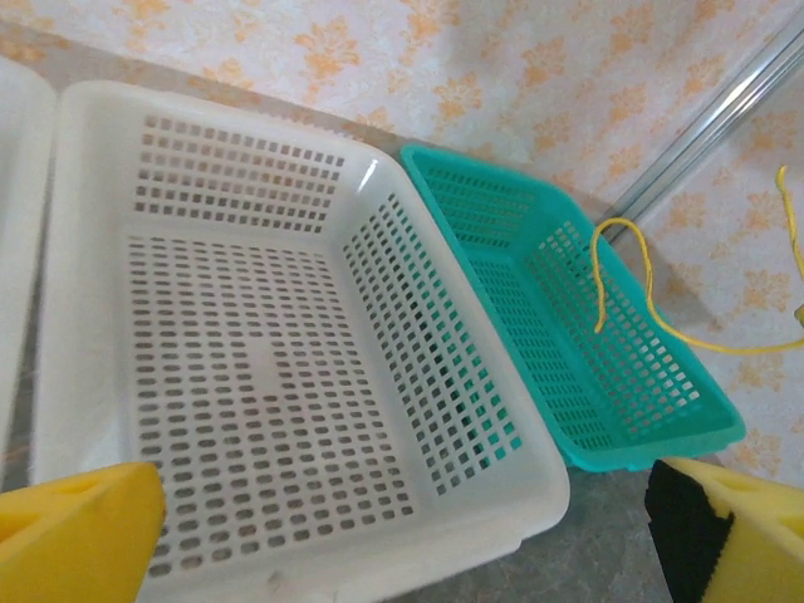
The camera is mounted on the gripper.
Prompt: Horizontal alignment with the white basket at column 266, row 327 requires moving which way, left or right?
Response: Left, as far as I can tell.

Prompt: How far should the end effector advance along its axis to be level with the white basket at column 266, row 327 in cm?
Response: The white basket at column 266, row 327: 27.2 cm.

